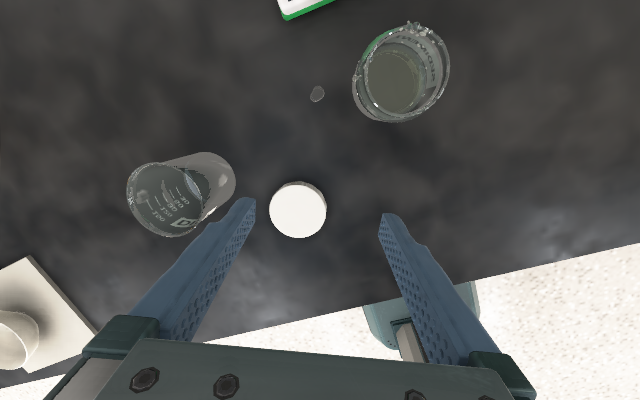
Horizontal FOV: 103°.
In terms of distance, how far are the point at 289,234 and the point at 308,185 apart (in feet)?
0.19

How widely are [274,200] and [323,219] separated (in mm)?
54

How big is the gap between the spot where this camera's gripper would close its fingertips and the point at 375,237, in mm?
137

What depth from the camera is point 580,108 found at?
0.766 ft

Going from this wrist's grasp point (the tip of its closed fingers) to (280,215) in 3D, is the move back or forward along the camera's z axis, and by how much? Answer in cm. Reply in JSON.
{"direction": "forward", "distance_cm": 10.2}

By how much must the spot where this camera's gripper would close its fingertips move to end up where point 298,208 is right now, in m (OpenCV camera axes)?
(-0.021, -0.002, 0.098)

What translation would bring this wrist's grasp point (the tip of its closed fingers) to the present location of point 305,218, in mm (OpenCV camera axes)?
(-14, 8, 101)

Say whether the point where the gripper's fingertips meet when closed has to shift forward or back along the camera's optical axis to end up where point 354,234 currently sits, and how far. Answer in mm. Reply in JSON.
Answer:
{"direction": "forward", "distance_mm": 119}

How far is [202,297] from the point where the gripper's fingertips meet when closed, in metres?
0.09

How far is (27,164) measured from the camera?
286mm

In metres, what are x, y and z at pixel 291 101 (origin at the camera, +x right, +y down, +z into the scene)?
(-0.027, -0.095, 0.248)

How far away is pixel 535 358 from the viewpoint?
1406mm

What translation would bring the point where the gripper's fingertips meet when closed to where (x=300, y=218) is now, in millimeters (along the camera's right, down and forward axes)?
(-19, 8, 102)

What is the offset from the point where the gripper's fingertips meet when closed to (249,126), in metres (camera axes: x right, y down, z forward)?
(-0.069, -0.085, 0.090)

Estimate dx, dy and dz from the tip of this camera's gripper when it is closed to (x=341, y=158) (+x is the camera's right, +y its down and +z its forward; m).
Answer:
(0.023, -0.053, 0.094)

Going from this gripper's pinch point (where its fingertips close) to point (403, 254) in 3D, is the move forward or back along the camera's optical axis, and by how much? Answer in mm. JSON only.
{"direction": "back", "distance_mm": 44}

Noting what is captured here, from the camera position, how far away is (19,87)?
26.0 cm

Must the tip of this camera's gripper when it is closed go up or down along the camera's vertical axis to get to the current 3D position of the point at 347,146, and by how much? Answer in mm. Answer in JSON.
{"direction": "up", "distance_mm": 65}

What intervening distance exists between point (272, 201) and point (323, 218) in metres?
0.06

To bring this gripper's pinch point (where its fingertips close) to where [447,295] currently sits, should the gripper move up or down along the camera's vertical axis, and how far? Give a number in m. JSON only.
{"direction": "down", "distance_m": 0.024}
